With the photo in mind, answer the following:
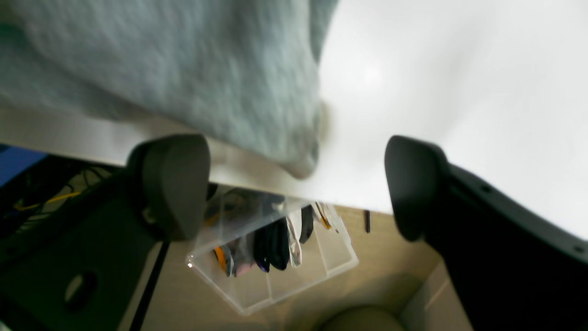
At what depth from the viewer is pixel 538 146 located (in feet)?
0.597

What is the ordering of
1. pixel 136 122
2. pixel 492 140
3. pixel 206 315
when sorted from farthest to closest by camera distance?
pixel 206 315 → pixel 492 140 → pixel 136 122

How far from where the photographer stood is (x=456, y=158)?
0.563 ft

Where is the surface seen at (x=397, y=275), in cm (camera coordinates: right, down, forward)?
(57.8, 61.7, 141.2)

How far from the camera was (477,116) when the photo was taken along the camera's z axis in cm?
15.8

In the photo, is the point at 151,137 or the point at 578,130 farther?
the point at 578,130

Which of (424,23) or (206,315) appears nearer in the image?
(424,23)

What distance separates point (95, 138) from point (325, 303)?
60.84 inches

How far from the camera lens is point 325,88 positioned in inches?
5.15

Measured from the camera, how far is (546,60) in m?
0.149

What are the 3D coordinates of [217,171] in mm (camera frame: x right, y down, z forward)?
(-43, 3, 142)

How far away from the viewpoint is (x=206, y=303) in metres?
1.277

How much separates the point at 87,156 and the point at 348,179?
0.145 metres

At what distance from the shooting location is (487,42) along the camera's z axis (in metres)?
0.136

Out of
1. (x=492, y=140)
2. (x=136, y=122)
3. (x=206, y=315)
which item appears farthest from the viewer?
(x=206, y=315)

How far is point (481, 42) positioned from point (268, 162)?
0.440 ft

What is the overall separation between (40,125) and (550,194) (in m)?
0.352

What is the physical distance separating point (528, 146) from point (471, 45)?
0.100 metres

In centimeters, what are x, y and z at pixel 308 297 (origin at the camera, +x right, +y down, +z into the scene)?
(7.5, 72.2, 137.8)

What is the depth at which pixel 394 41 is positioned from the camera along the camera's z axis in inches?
4.98

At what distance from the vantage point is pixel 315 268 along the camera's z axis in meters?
0.905

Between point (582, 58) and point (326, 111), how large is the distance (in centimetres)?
16.8
